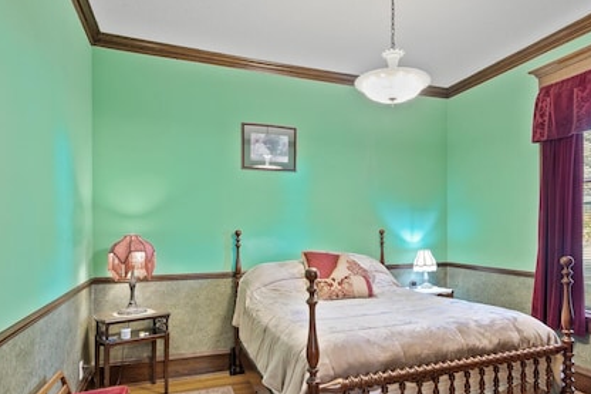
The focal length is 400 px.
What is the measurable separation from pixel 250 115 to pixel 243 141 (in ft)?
0.88

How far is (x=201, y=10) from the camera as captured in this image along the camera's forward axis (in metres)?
3.31

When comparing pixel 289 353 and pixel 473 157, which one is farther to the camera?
pixel 473 157

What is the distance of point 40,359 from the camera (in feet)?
6.93

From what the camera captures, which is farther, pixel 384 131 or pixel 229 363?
pixel 384 131

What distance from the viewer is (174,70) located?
12.9 ft

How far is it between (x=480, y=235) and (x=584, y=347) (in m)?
1.48

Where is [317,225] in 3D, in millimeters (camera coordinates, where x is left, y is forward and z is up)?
(-241, 4198, -310)

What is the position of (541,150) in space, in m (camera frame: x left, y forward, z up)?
(-2.22, 3.51, 0.41)

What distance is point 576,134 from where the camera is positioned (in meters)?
3.19

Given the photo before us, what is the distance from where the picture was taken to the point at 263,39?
3.71m

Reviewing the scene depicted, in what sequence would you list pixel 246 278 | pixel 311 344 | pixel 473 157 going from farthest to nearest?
pixel 473 157 > pixel 246 278 > pixel 311 344

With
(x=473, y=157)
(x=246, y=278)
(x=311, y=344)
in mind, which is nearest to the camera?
(x=311, y=344)

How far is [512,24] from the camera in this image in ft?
11.0

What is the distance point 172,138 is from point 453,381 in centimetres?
310

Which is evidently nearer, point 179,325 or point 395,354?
point 395,354

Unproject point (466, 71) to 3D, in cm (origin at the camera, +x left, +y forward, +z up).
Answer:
(-186, 435, 133)

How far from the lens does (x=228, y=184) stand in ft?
13.1

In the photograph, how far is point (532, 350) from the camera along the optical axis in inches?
81.4

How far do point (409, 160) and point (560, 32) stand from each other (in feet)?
5.99

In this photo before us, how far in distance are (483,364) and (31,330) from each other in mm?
2256

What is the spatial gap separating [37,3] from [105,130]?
1.49 m

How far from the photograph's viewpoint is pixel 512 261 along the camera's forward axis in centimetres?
378
